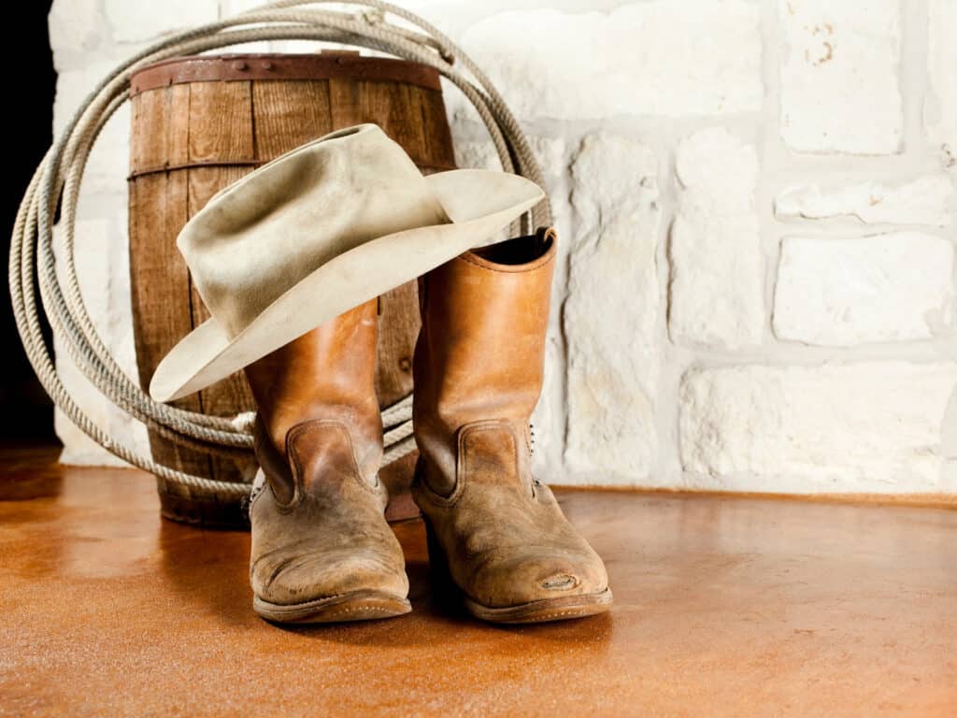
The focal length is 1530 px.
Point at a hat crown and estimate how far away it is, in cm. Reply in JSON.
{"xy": [302, 218], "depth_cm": 118.4}
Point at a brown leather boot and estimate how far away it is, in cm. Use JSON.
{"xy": [492, 439], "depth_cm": 126.9}
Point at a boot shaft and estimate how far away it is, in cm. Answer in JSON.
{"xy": [481, 347], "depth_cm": 125.8}
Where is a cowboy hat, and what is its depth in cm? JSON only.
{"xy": [321, 245], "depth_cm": 117.4}
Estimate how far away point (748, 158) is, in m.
1.687
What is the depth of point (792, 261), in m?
1.676
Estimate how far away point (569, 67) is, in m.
1.750
